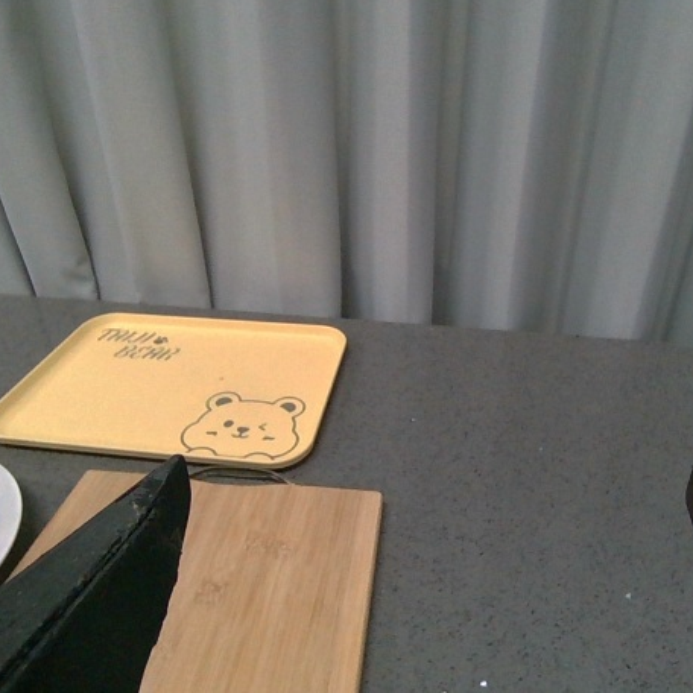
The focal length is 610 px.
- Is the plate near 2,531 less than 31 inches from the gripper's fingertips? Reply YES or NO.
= YES
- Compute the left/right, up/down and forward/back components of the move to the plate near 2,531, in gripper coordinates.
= left by 10.7 inches, then down by 10.2 inches, then forward by 8.6 inches
